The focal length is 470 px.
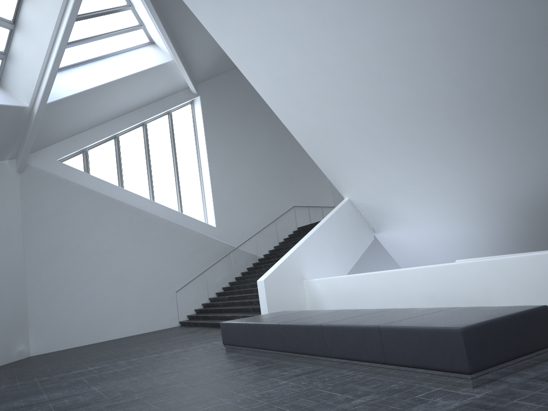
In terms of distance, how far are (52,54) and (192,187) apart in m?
8.78

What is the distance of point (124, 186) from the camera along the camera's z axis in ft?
59.1

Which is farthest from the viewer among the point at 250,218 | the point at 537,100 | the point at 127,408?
the point at 250,218

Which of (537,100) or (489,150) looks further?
(489,150)

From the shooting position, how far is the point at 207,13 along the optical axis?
39.4 ft

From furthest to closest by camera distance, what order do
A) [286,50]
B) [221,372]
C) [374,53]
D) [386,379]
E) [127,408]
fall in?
[286,50] > [374,53] > [221,372] > [127,408] > [386,379]

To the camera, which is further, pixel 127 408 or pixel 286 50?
pixel 286 50

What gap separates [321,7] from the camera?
951 centimetres

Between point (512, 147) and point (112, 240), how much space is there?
1277 centimetres

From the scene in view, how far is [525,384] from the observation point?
4379 mm

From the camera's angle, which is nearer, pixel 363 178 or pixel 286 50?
pixel 286 50

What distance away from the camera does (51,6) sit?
11790 mm

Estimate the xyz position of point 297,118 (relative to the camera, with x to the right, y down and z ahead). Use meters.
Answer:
(0.69, -2.59, 14.11)

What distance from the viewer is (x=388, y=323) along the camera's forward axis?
18.4ft

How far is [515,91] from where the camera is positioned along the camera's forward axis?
8576 millimetres

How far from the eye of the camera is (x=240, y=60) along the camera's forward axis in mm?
13065

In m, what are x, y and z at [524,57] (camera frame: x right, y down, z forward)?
(4.14, -2.45, 7.85)

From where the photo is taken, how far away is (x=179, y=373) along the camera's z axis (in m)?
7.52

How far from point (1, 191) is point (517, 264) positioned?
13.4m

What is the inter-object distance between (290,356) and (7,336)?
31.6ft

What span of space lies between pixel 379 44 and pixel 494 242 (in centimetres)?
745

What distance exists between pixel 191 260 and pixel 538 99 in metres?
13.7

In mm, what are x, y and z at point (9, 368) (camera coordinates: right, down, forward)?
(-6410, 3968, 11518)
